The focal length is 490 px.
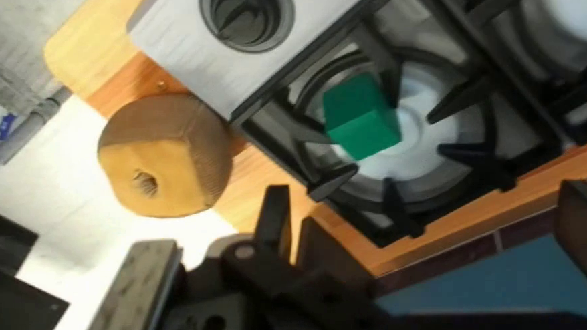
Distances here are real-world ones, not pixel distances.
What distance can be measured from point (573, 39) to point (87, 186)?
3.845ft

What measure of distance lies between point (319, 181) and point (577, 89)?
0.491 feet

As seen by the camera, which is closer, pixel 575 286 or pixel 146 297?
pixel 146 297

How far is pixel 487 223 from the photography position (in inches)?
12.95

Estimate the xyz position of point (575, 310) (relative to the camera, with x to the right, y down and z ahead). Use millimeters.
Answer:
(138, 71, 230)

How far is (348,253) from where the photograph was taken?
37.2cm

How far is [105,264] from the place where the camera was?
1.40 meters

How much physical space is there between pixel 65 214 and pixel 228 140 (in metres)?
1.13

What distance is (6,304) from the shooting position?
4.117 ft

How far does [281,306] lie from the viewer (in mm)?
93

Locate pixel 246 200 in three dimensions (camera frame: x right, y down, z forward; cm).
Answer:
(-3.3, 2.5, 36.1)

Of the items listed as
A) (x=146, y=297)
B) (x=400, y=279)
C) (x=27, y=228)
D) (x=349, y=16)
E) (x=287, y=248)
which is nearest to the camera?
(x=146, y=297)

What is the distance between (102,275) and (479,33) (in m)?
1.41

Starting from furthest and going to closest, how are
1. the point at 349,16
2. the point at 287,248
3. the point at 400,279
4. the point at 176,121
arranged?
the point at 400,279
the point at 176,121
the point at 349,16
the point at 287,248

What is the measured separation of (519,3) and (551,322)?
0.545 ft

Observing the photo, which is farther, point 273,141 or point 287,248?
point 273,141

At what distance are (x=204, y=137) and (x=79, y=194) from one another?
1.06 meters

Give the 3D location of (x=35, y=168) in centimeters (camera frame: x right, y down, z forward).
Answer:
(-59.0, 0.7, 120.0)

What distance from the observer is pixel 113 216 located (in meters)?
1.27

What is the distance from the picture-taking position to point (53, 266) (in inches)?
57.04

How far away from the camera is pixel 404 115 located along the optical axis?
0.866 ft

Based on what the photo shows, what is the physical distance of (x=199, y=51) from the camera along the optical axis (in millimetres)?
275

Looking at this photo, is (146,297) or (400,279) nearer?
(146,297)
